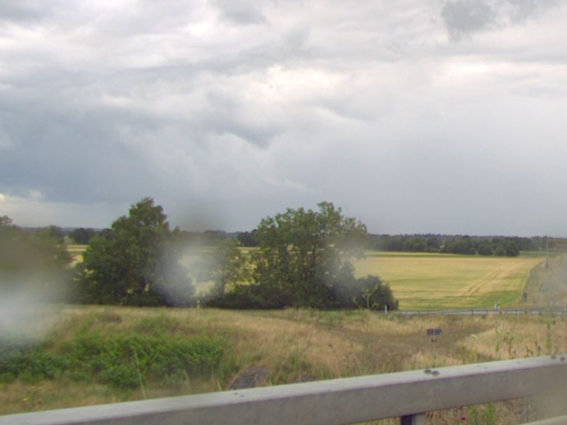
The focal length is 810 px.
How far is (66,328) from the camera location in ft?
265

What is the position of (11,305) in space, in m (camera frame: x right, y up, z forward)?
(-26.17, -8.82, 83.64)

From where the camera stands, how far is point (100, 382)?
2794 inches

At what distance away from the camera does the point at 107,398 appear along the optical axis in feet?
213

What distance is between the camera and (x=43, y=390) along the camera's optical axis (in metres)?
68.7

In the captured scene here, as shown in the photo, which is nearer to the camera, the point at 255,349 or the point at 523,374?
the point at 523,374

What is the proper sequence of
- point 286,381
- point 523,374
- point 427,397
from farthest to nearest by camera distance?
1. point 286,381
2. point 427,397
3. point 523,374

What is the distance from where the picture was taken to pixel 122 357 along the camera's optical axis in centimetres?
7479

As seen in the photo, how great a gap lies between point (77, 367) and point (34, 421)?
58.0 feet

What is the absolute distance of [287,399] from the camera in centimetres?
5842

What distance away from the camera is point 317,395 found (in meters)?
60.5

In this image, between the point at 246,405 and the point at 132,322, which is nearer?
the point at 246,405

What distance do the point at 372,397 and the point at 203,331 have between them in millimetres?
23804

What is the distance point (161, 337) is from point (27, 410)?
16.2m

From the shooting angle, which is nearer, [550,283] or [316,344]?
[550,283]

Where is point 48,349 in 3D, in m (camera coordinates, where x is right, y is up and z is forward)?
(-21.34, -12.17, 78.20)

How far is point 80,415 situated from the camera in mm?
58888

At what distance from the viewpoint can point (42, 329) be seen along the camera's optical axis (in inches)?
3190

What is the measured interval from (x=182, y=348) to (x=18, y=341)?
51.9ft

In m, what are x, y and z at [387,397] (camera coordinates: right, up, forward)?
(7.37, -12.48, 56.22)

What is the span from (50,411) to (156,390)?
8.08 meters

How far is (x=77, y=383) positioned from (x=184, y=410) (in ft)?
48.2

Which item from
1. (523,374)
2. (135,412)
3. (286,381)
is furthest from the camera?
(286,381)
